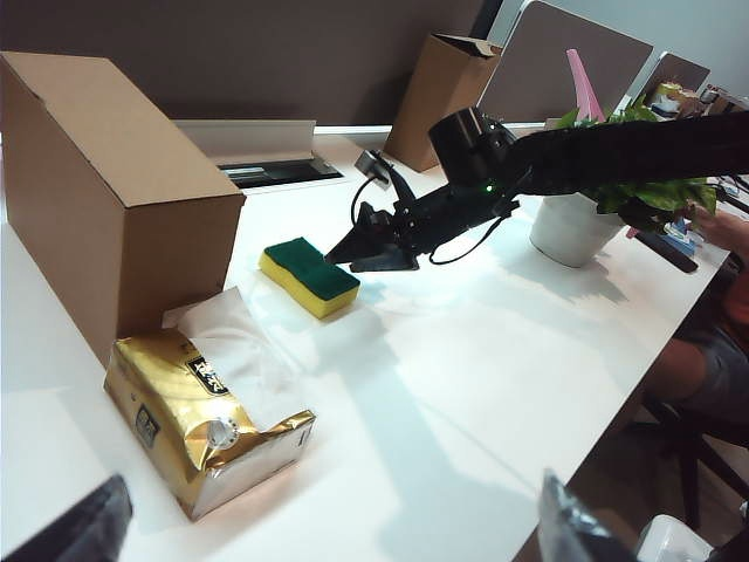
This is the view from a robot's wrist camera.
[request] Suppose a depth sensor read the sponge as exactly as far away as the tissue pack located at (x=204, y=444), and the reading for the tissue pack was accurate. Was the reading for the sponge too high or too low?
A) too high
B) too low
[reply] B
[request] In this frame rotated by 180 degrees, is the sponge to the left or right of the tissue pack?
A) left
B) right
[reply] A
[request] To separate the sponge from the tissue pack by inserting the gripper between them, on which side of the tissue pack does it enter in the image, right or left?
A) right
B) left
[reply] A
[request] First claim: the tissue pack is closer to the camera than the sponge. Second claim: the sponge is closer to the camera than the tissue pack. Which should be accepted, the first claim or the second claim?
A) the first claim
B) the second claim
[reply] A
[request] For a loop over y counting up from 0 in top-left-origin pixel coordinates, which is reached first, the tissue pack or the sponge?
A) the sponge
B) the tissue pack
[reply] A
